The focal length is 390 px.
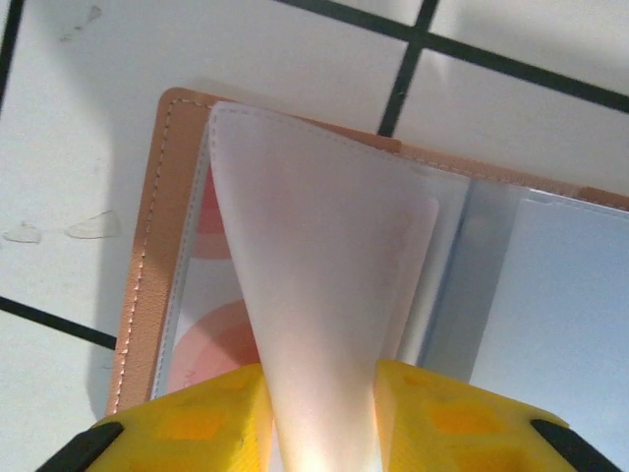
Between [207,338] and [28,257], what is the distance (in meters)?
0.06

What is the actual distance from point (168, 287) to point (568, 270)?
9.8 cm

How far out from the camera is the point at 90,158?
101 millimetres

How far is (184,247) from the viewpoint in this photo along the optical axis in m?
0.10

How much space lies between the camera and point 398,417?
68mm

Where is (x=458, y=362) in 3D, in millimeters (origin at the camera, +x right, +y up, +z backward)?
(34, -29, -92)

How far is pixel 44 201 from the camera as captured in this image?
4.07 inches

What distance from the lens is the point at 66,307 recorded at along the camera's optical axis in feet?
0.35

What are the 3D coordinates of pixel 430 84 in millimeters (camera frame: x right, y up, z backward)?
(28, 38, -94)

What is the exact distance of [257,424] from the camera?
7.6 centimetres

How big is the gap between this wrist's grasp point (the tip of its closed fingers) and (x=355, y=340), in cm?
1.3

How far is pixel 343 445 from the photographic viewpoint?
3.68 inches

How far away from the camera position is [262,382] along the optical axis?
81 mm

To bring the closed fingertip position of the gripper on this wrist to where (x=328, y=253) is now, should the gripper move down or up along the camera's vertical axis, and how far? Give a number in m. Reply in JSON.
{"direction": "up", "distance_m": 0.031}

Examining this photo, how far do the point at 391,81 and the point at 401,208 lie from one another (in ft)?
0.10

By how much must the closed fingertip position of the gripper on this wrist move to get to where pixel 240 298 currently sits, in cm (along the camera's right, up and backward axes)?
(-2.0, 2.0, -0.4)

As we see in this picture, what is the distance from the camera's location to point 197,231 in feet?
0.32

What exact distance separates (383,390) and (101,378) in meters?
0.08

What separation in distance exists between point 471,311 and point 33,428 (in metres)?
0.12

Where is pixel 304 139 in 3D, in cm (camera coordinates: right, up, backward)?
(-0.2, 2.3, -8.8)

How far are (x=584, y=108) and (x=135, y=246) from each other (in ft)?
0.39

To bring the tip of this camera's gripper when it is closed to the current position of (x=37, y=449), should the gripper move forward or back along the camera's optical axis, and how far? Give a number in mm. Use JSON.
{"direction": "forward", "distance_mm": 18}
